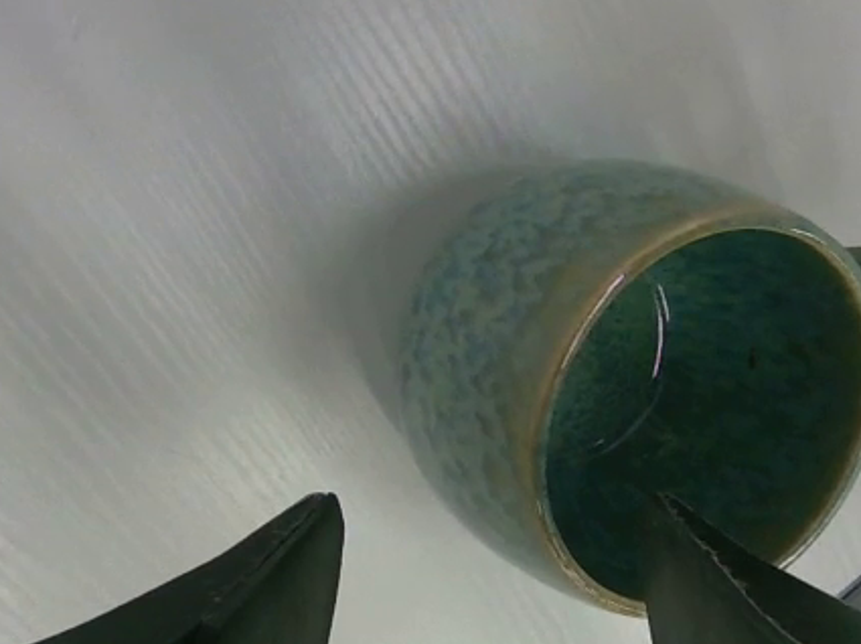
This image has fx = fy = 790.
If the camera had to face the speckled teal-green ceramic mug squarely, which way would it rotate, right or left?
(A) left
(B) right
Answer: B
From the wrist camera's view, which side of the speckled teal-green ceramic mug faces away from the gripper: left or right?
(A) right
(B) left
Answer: A
